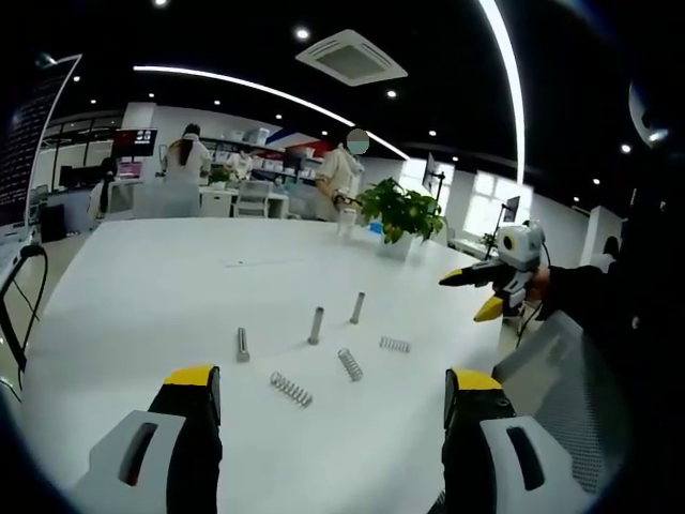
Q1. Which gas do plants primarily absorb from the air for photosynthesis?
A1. Carbon dioxide.

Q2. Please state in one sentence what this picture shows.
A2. The picture shows a gripper positioned over a white table on which small metal springs and bolt-like pins are laid out, in a busy indoor workspace.

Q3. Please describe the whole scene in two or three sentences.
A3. A white table in the foreground holds several coiled springs and slender metal pins, with a leafy green plant near its far edge and another yellow-tipped gripper at the right. Behind it is an office or laboratory area with people, desks and shelves. The ceiling is dark and fitted with bright linear lights, small spotlights and a square air-conditioning unit.

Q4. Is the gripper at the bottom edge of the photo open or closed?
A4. The gripper is open.

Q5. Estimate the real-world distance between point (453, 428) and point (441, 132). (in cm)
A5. That's roughly 513.3 cm.

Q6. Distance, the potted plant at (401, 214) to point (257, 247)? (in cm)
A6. 56.2 cm

